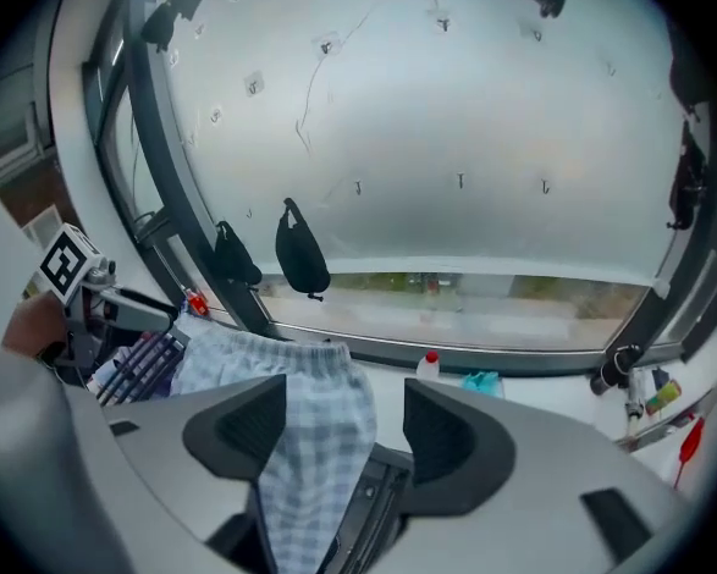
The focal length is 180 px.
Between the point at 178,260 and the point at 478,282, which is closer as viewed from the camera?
the point at 478,282

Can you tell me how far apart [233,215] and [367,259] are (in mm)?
465

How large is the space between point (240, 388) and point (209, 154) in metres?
0.689

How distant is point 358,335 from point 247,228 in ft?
1.895

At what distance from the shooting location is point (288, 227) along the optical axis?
0.468 metres

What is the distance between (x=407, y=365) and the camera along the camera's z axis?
63.9cm

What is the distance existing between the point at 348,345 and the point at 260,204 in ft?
1.929

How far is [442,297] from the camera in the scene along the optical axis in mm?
569

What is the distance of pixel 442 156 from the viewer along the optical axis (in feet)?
0.981

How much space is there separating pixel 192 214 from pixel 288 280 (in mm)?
454

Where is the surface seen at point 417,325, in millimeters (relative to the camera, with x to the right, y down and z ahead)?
(227, 147, 689)

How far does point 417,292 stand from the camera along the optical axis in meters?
0.589

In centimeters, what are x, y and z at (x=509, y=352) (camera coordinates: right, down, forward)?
(57.3, 24.0, 56.7)

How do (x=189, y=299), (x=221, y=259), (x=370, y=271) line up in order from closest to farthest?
(x=370, y=271) < (x=221, y=259) < (x=189, y=299)

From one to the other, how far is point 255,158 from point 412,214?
42.0cm

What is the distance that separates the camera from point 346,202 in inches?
16.13

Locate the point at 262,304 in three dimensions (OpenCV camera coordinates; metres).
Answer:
(-0.483, 0.088, 0.849)

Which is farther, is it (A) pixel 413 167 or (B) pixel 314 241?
(B) pixel 314 241

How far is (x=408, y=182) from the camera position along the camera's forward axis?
349 millimetres

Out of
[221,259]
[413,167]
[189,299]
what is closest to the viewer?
[413,167]

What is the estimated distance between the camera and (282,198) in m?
0.441

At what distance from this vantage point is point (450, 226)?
38.1cm
